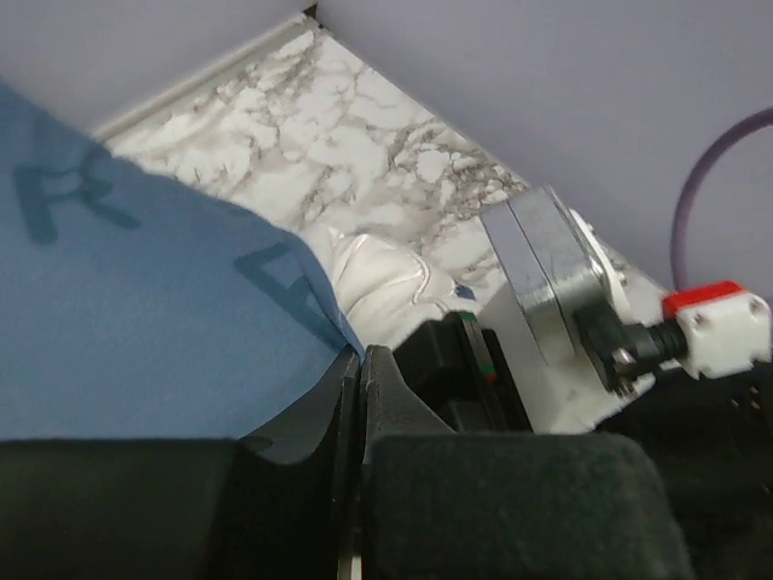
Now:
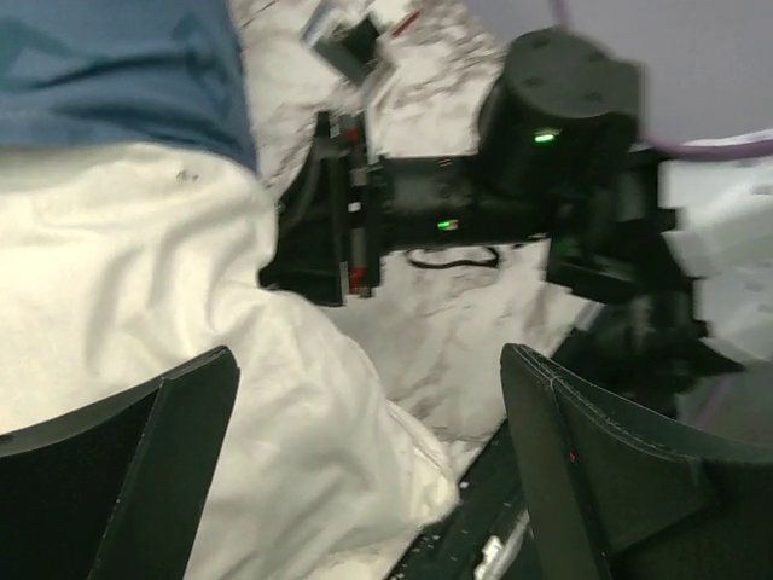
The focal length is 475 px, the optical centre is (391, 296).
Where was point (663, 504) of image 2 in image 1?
on the gripper
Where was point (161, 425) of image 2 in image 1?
on the gripper
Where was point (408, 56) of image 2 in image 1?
[454, 235]
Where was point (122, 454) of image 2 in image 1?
on the gripper
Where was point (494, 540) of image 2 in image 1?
out of view
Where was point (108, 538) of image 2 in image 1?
on the gripper
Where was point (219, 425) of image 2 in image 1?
on the gripper
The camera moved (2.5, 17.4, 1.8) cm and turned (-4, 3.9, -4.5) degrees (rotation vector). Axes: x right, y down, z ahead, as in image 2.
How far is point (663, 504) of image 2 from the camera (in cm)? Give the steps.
Match in image 1: it moves with the camera, so can't triangulate
Depth ≈ 6.2 cm
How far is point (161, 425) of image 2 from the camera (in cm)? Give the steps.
Match in image 1: it moves with the camera, so can't triangulate
Depth ≈ 9.7 cm
